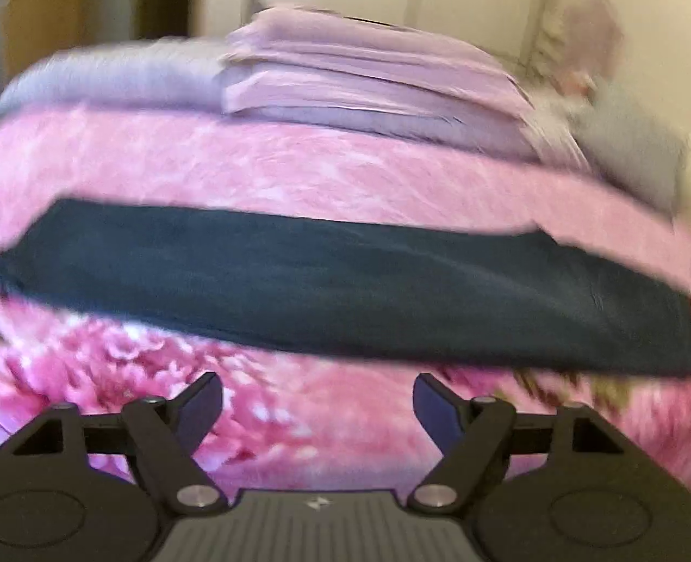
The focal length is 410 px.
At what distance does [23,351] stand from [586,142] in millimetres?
1311

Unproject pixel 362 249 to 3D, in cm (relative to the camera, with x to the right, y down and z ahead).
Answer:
(1.9, -3.6, 46.3)

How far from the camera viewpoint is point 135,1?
7.886ft

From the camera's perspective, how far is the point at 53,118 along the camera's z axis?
70.9 centimetres

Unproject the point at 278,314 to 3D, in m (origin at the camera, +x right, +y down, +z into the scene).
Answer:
(-0.060, 0.029, 0.355)

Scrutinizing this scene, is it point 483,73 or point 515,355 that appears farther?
point 483,73

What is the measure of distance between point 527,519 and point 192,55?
1033 mm

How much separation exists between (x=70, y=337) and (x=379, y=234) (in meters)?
0.362

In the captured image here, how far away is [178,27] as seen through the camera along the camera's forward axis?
2.757 metres

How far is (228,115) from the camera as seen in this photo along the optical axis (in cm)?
85.4

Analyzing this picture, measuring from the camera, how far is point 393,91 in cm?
84.6

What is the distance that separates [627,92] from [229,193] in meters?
1.327

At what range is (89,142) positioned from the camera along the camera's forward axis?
2.079ft

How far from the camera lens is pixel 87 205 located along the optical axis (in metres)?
0.428

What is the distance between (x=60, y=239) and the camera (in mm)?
369

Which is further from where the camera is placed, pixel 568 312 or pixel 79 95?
pixel 79 95

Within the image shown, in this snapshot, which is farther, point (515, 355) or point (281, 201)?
point (281, 201)

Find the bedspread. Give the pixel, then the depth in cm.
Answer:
[274, 164], 66.8 cm

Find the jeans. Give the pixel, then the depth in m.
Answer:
(329,284), 0.404 m
